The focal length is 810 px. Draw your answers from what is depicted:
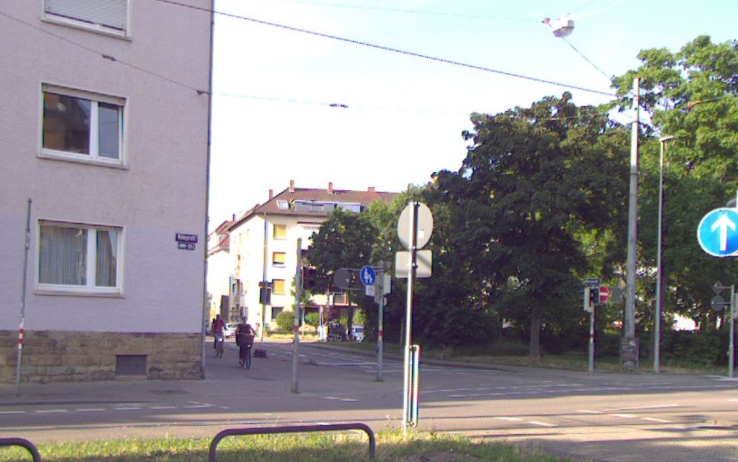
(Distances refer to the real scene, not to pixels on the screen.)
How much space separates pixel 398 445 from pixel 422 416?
349cm

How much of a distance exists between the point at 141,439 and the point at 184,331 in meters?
11.0

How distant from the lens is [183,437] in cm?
849

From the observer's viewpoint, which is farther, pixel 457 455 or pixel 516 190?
pixel 516 190

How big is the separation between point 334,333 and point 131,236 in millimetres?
42882

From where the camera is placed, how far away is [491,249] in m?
35.3

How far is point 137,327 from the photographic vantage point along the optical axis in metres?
18.4

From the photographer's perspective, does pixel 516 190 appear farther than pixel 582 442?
Yes

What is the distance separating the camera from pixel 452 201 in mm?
37655

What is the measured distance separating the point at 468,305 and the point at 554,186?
437 inches

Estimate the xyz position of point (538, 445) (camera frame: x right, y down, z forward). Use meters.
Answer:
(1.90, 2.34, 9.25)

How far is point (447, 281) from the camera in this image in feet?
144

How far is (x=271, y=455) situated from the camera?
7.67m

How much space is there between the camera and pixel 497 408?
14.1 metres

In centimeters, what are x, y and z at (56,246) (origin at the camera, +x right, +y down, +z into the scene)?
(-712, 31, 1790)

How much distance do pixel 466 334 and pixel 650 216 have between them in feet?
38.9

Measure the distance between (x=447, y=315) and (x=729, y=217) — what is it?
3169cm

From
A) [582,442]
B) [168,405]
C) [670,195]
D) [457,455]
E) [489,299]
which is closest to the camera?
[457,455]

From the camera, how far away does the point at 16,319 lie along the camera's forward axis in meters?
15.2

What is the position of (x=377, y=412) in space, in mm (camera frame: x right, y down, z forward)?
(121, 2803, 12953)

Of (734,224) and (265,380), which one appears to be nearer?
(734,224)

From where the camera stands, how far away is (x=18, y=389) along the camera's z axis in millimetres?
14810

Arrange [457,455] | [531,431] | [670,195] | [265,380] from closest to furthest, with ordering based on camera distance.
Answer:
[457,455] → [531,431] → [265,380] → [670,195]
